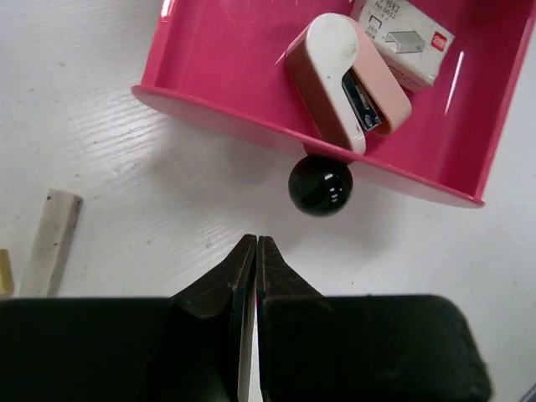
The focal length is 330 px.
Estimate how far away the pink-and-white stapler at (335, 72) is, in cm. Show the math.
Actual size ~ 5.5 cm
Opposite edges: (307, 28), (373, 130)
Apparent size = sqrt((373 - 307)**2 + (130 - 28)**2) = 121 px
Depth = focal length * actual size / apparent size = 330 * 5.5 / 121 = 15.0 cm
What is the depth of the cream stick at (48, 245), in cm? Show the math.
Actual size ~ 1.8 cm
Opposite edges: (33, 241), (68, 252)
Apparent size = sqrt((68 - 33)**2 + (252 - 241)**2) = 37 px
Depth = focal length * actual size / apparent size = 330 * 1.8 / 37 = 16.1 cm
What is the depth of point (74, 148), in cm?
18.0
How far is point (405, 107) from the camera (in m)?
0.161
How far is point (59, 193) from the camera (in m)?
0.159
